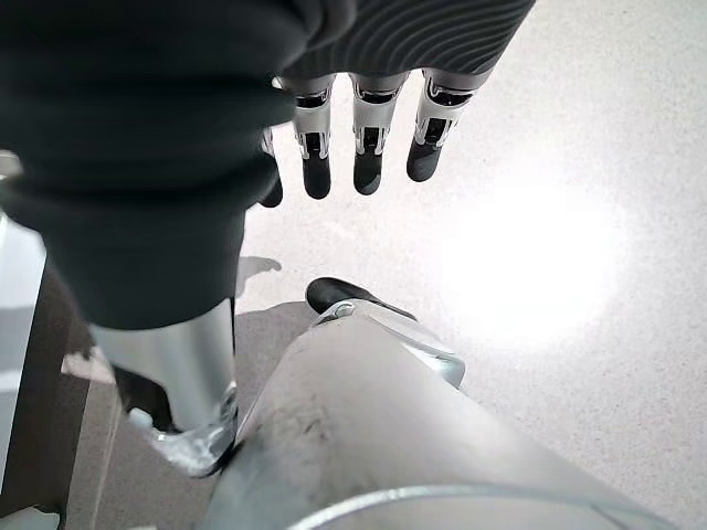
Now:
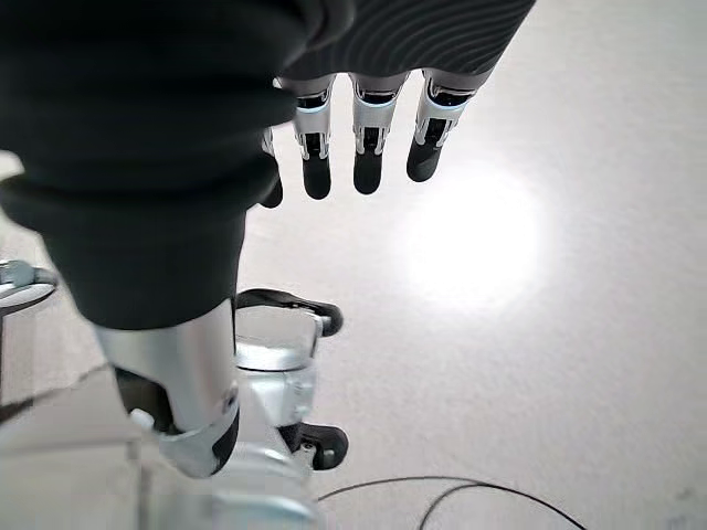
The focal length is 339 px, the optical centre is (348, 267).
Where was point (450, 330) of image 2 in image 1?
[530, 369]
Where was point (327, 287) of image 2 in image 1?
[406, 291]
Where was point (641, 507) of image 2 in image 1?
out of view
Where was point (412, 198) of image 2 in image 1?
[523, 215]
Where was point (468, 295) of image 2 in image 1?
[561, 336]
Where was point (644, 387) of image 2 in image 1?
out of view
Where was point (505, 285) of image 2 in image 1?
[606, 335]
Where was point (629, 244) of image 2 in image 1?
out of view
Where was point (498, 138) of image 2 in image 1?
[642, 169]
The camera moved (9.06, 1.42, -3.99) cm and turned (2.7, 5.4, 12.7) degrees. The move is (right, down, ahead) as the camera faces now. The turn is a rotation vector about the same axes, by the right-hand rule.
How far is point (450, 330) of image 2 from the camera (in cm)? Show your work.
Match in image 1: (530, 369)
Lens distortion: small
Without the rotation = (530, 369) rotated by (-2.7, -5.4, -12.7) degrees = (512, 343)
Shift in x = 512 - 450 = 62 px
Pixels from centre = 512 - 348 = 164 px
Depth = (focal length · move right - pixels from centre · move ahead) / shift = (339 · 9.06 - 164 · (-3.99)) / 62 = (3071.34 - (-654.36)) / 62 = 3725.7 / 62 = 60.1 cm
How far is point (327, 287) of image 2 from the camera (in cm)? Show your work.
Match in image 1: (406, 291)
Lens distortion: small
Without the rotation = (406, 291) rotated by (-2.7, -5.4, -12.7) degrees = (380, 297)
Shift in x = 380 - 327 = 53 px
Pixels from centre = 380 - 348 = 32 px
Depth = (focal length · move right - pixels from centre · move ahead) / shift = (339 · 9.06 - 32 · (-3.99)) / 53 = (3071.34 - (-127.68)) / 53 = 3199.02 / 53 = 60.4 cm
